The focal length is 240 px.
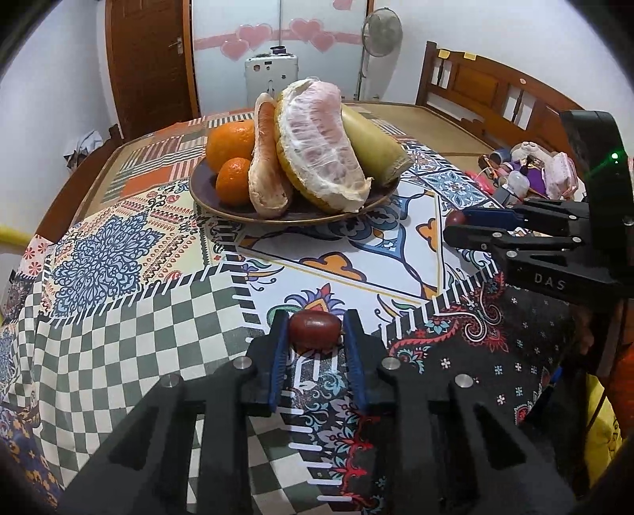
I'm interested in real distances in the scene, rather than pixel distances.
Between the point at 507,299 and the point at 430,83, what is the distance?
1701 mm

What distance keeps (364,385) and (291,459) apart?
5.7cm

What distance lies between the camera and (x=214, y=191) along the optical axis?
19.1 centimetres

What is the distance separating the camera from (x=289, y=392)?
103 mm

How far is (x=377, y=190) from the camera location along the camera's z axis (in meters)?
0.18

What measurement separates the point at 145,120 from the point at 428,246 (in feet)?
9.24

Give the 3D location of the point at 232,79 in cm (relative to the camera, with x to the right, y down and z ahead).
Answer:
(-67.8, -138.6, 147.1)

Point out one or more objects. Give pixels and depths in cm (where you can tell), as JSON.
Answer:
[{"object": "brown fruit plate", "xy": [222, 206]}, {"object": "tablecloth", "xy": [118, 246], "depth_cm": 16.8}, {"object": "fan", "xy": [382, 31]}, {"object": "wooden bench", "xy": [495, 91], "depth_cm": 80.5}]

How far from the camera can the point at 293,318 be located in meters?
0.12

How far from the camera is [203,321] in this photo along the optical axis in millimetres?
127

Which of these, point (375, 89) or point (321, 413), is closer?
point (321, 413)

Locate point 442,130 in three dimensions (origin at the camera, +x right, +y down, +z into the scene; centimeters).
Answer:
(62.7, -62.7, 99.8)

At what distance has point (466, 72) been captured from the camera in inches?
35.44

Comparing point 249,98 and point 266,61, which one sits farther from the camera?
point 249,98

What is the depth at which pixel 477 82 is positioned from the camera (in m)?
0.88

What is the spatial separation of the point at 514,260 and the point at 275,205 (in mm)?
148

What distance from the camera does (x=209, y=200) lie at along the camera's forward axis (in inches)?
6.84

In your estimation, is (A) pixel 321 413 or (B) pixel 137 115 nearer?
(A) pixel 321 413
